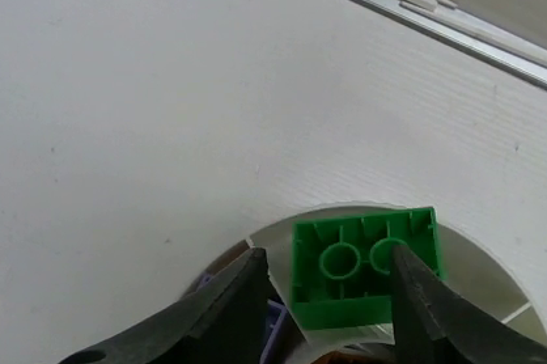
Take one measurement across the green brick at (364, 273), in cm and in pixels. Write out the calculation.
Real span ≈ 3.1 cm
Endpoints: (358, 216), (370, 324)
Span in pixels = √((370 − 358)² + (324 − 216)²) = 109 px
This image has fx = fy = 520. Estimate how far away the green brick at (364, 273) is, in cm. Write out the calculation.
Depth = focal length × real span / span in pixels = 520 × 3.1 / 109 = 14.8 cm
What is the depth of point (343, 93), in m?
0.285
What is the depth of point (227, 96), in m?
0.278
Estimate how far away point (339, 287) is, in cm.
14.3
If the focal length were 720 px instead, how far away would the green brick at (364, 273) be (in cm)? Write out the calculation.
Depth = focal length × real span / span in pixels = 720 × 3.1 / 109 = 20.5 cm
